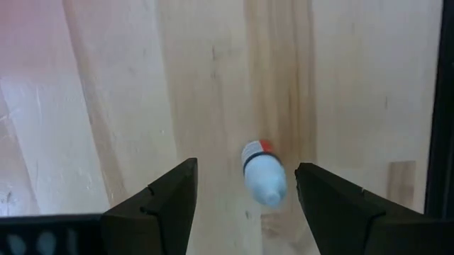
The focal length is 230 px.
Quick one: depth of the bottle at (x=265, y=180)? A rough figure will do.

About 9 centimetres from the camera.

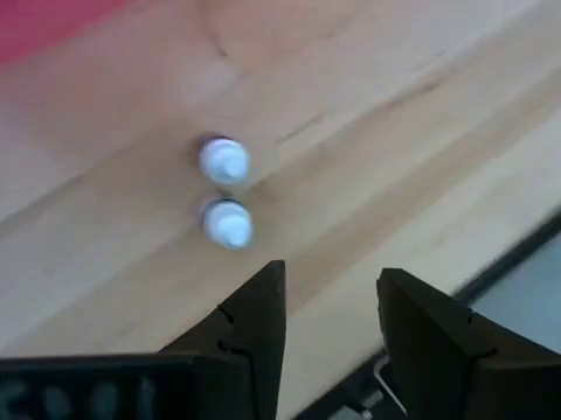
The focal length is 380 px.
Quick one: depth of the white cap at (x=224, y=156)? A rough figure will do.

About 14 centimetres from the camera.

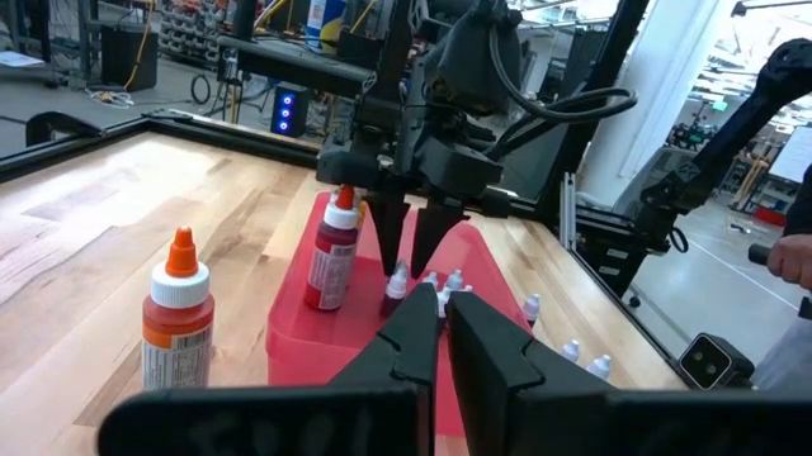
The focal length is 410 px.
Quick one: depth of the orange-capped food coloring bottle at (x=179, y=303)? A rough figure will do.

About 21 centimetres from the camera.

